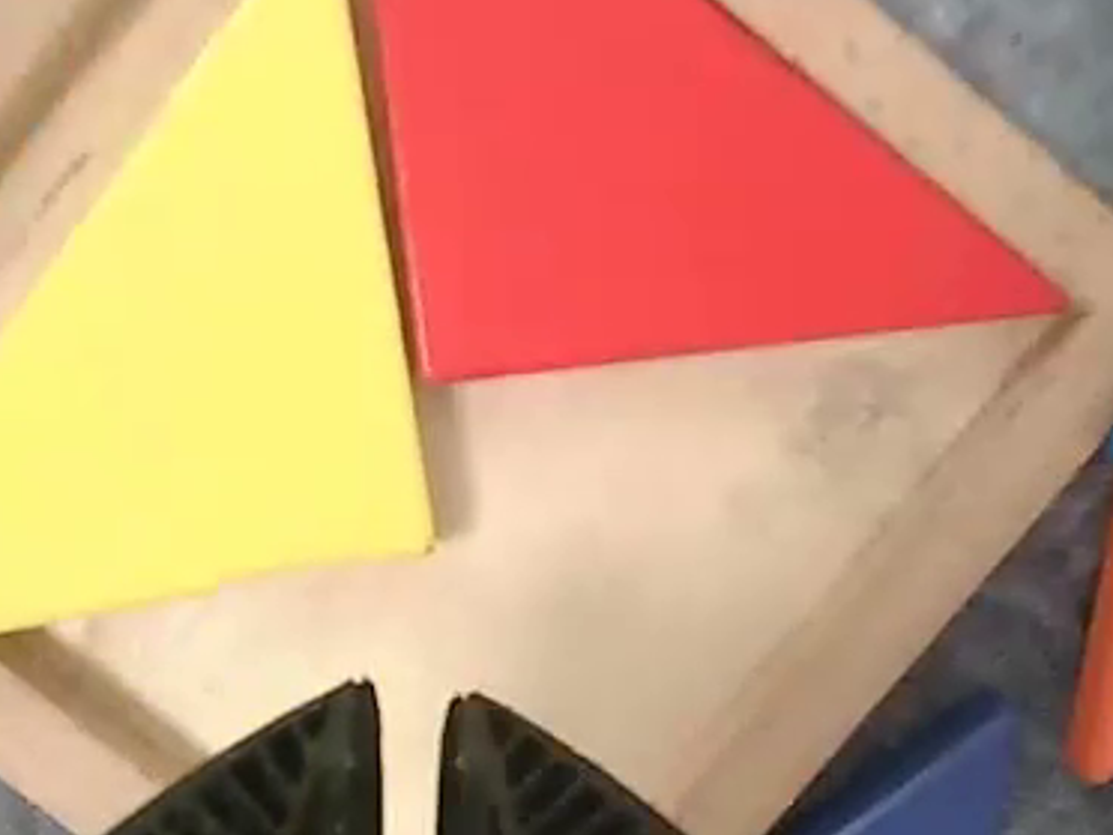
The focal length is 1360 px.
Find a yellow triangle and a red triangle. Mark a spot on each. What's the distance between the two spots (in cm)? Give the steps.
Yellow triangle: at (160, 369), depth ≈ 14.6 cm
Red triangle: at (638, 133), depth ≈ 14.2 cm
Offset in the image plane ≈ 5.6 cm
Depth offset = 14.6 - 14.2 = 0.4 cm
Straight-line distance = √(offset in the image plane² + depth offset²) = √(5.6² + 0.4²) = 5.6 cm
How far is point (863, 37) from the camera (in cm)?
14.2
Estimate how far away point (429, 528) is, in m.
0.149
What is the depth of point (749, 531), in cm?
15.3
